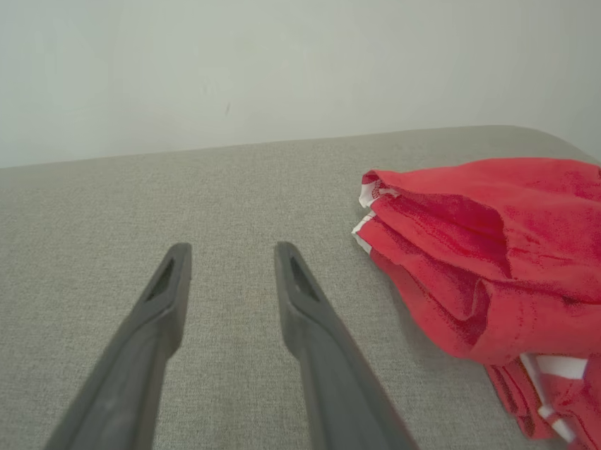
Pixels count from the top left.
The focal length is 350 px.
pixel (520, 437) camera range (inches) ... 7.3
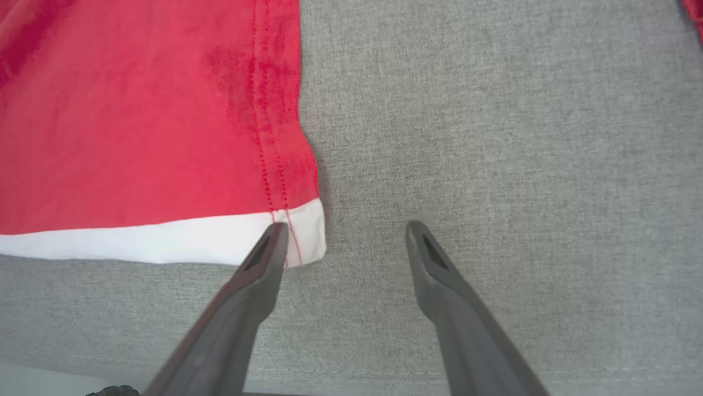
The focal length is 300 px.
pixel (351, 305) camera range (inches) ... 4.8
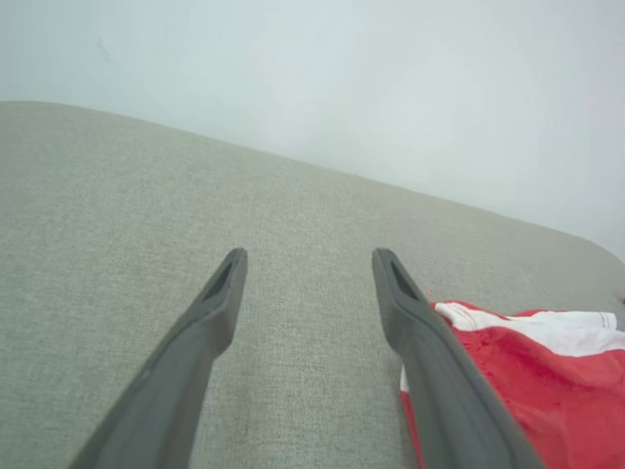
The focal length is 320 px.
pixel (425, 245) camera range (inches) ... 13.7
